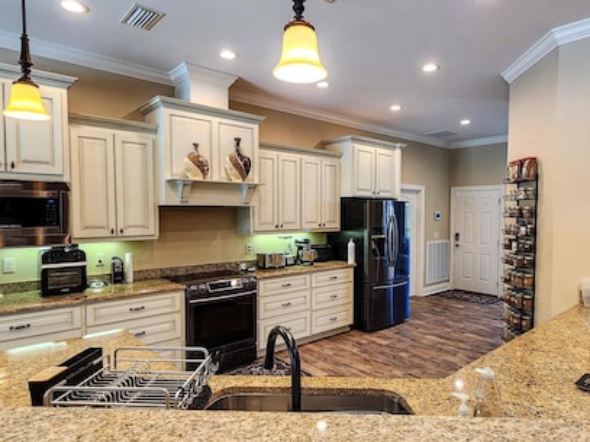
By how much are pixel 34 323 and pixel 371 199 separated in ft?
11.9

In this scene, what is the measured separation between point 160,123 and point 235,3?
136 cm

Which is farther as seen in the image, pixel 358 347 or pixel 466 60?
pixel 358 347

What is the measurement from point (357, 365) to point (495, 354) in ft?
7.29

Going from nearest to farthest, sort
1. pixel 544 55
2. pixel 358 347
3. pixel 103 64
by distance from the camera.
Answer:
pixel 544 55, pixel 103 64, pixel 358 347

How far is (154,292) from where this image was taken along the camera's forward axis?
324 cm

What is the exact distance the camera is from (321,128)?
5.12 meters

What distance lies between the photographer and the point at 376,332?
4603mm

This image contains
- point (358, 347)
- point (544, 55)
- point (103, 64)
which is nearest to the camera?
point (544, 55)

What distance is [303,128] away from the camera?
4936 millimetres

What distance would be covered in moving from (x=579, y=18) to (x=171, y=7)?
2.81 meters

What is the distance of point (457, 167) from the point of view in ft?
22.7

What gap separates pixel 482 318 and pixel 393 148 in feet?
9.04

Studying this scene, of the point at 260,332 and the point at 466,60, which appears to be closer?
the point at 466,60

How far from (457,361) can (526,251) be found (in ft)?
4.60

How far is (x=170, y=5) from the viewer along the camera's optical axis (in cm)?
259

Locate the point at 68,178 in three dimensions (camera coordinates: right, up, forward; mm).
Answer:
(-1718, 320, 3052)

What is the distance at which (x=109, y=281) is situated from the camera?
3530 millimetres

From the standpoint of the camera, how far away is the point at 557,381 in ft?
4.26

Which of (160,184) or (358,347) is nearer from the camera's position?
(160,184)

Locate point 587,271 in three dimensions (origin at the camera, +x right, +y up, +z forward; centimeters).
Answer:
(215, -37, 251)

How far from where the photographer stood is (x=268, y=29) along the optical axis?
2861 mm

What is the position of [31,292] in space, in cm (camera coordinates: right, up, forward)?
(-210, -58, 320)
